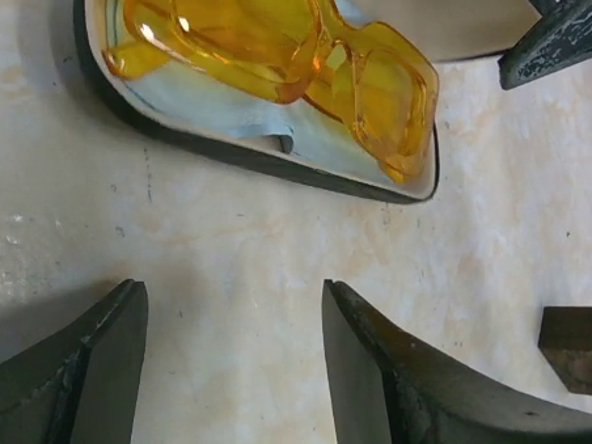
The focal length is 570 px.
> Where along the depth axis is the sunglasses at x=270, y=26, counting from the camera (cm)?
16.7 centimetres
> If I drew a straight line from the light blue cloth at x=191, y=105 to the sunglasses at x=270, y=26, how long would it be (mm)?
36 millimetres
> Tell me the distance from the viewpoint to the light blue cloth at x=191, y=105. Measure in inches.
6.0 inches
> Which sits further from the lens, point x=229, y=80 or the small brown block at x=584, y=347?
the small brown block at x=584, y=347
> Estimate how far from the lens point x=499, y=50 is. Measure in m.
0.210 metres
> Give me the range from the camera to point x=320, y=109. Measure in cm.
18.8 centimetres
